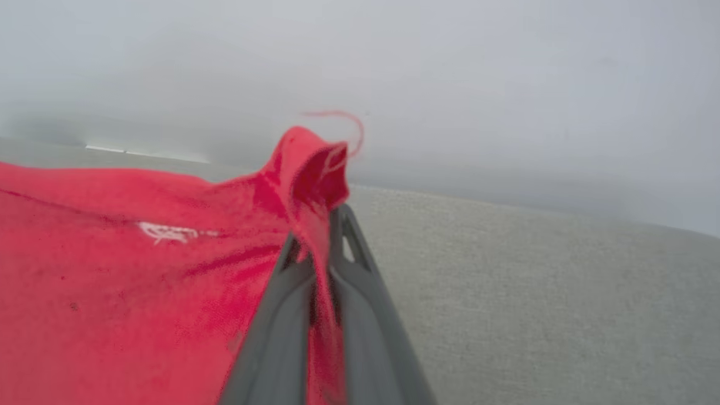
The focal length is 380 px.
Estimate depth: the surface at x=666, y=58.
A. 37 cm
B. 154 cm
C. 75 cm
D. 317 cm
A
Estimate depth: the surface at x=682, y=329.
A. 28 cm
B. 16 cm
A
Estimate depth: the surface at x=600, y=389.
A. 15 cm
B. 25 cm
B
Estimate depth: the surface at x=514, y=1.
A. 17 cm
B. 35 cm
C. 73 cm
B
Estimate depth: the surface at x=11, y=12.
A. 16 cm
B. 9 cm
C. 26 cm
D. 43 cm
D
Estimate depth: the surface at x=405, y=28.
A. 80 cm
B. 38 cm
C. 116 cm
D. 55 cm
B
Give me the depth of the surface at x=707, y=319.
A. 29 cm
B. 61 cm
A
